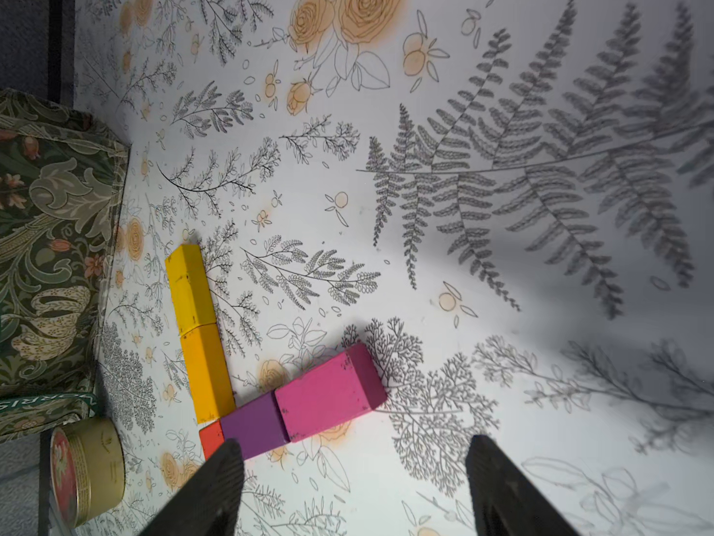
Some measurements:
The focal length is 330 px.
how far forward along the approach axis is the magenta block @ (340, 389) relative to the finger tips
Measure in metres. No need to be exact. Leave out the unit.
0.05
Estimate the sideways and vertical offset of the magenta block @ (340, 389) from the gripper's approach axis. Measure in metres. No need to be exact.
left by 0.01, down by 0.03
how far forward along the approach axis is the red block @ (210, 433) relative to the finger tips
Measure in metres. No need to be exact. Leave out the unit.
0.09
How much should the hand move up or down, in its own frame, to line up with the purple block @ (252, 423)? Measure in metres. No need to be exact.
down by 0.08
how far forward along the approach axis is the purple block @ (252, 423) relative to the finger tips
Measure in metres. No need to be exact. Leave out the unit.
0.08
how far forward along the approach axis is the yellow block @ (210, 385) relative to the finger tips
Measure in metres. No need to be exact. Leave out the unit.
0.10
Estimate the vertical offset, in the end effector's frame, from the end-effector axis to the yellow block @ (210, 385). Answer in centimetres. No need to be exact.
down by 8
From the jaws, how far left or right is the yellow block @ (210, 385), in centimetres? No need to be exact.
left by 10
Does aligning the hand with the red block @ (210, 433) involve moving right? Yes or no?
no
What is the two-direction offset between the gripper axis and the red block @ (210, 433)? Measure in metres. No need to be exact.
left by 0.10, down by 0.11
